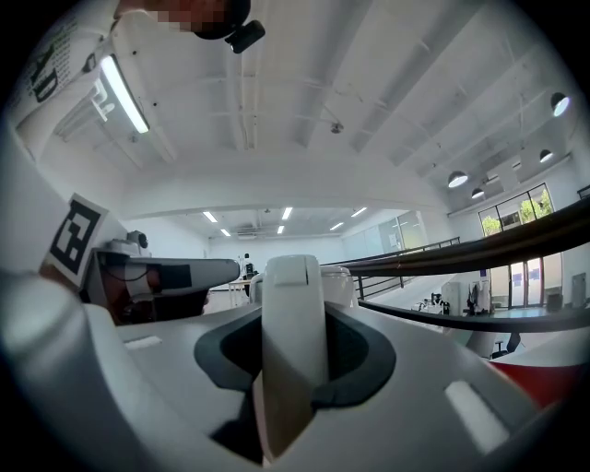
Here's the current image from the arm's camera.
Operator: How far does the camera sit from the surface at x=185, y=245? Answer in m. Round it.
Robot: 4.5 m
Operator: How far does the camera sit from the surface at x=405, y=232? Answer in m. Round it.
Robot: 4.3 m
Operator: How far does the camera sit from the surface at x=425, y=261? Answer in m. Round it.
Robot: 0.3 m
Operator: How far does the camera sit from the surface at x=235, y=234? Answer in m. Round it.
Robot: 5.5 m
Operator: How far does the camera sit from the surface at x=320, y=156? Answer in m. Round it.
Robot: 2.8 m
Operator: How far does the camera sit from the surface at x=183, y=158? Answer in m. Round it.
Robot: 2.1 m
Operator: From where this photo was taken, how far away is the surface at x=315, y=248? Answer in m. Round it.
Robot: 6.1 m
Operator: What is the true 3D distance from the surface at x=183, y=158 to the surface at x=235, y=234? Answer in m. Round it.
Robot: 3.8 m
